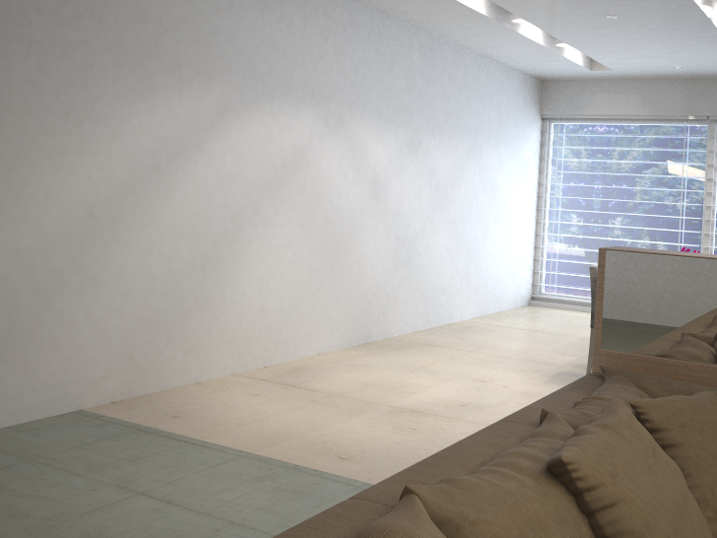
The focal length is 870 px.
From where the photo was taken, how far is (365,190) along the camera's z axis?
254 inches

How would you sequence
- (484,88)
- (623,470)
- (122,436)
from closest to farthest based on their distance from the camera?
(623,470)
(122,436)
(484,88)

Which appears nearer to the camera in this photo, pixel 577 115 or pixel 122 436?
pixel 122 436

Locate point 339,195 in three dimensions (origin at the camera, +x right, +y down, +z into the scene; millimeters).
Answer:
(-136, -521, 6157)

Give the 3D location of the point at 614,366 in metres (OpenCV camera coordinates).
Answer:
(0.81, 0.30, 2.78)

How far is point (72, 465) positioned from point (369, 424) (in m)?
1.46

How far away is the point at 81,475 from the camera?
3437 mm

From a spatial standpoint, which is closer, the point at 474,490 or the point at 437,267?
the point at 474,490

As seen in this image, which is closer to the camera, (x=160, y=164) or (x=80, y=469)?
(x=80, y=469)

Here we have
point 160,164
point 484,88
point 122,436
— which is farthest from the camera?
point 484,88

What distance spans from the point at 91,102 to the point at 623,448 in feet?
10.6

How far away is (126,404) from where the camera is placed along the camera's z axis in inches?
178

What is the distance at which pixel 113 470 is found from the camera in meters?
3.51

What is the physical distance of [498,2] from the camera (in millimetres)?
5827

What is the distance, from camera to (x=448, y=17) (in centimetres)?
643

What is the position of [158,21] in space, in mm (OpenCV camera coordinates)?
(-1053, -1297, 4484)

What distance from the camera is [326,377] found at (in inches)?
212

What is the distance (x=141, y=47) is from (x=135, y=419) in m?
1.85

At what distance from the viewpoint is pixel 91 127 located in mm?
4197

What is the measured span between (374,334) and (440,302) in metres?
1.15

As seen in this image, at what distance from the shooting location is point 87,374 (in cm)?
437

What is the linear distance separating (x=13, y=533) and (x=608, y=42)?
589 cm

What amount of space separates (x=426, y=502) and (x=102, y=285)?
10.7ft
